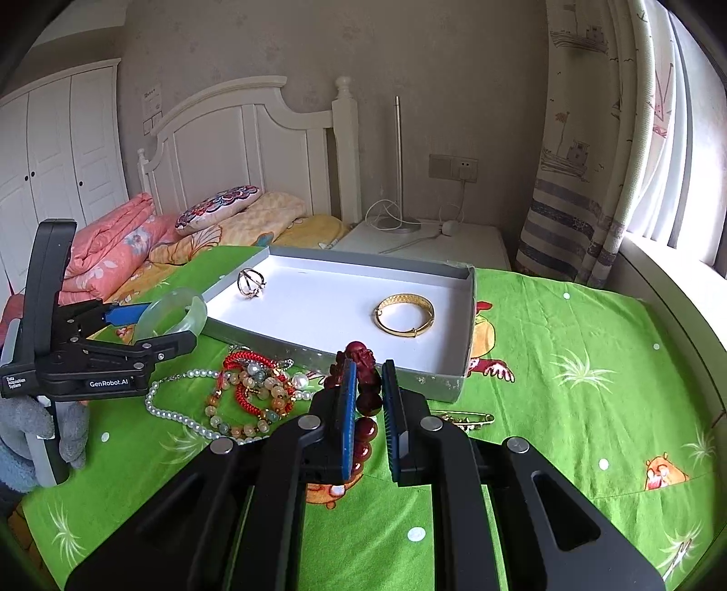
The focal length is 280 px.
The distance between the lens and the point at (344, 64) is 0.757 m.
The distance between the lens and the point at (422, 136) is 0.849 m.
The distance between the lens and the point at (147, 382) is 0.127 m.
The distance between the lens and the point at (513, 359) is 0.225 m.
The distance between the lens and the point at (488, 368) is 0.222 m.
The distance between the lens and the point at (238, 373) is 0.224 m.
